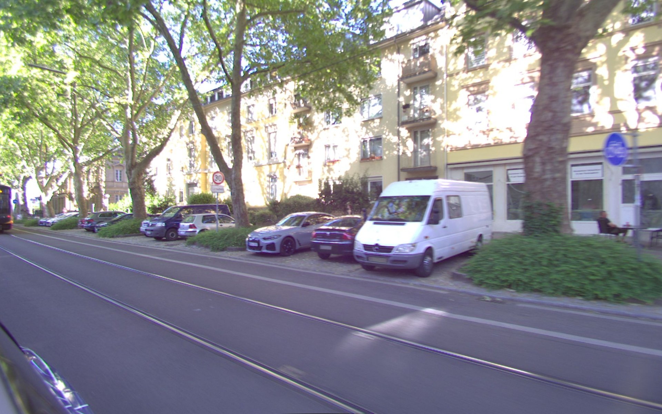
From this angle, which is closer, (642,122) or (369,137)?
(642,122)

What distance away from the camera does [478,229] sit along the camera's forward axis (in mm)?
11085

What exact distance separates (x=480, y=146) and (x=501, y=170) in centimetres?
178

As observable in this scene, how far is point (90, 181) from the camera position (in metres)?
63.8

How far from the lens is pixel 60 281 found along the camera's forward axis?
7.54 m

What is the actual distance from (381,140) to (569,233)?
54.0ft

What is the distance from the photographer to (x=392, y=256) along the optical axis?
26.7ft

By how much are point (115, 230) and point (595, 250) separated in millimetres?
24169

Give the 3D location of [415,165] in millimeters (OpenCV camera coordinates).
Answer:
(5837, -2513, 22254)

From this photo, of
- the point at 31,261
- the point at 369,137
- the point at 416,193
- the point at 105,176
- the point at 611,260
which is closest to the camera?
the point at 611,260

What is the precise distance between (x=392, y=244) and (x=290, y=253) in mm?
5088

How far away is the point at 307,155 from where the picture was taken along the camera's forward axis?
2801 centimetres

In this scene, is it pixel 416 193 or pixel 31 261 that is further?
pixel 31 261

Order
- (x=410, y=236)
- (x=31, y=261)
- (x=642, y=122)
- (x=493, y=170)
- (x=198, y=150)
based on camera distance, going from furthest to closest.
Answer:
(x=198, y=150) > (x=493, y=170) > (x=642, y=122) > (x=31, y=261) > (x=410, y=236)

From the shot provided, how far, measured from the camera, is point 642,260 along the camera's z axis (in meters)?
6.13

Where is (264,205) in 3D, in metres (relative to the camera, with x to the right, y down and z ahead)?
(-5.56, 0.00, 31.39)

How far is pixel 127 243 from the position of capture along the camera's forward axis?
19.0 metres

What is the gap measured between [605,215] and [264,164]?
80.8 ft

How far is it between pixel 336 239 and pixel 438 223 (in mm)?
3192

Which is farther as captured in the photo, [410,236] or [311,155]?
[311,155]

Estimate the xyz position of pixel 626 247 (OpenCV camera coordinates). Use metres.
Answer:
(5.76, 0.78, 6.60)

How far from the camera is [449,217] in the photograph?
9330 mm

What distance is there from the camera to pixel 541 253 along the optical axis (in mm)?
7146
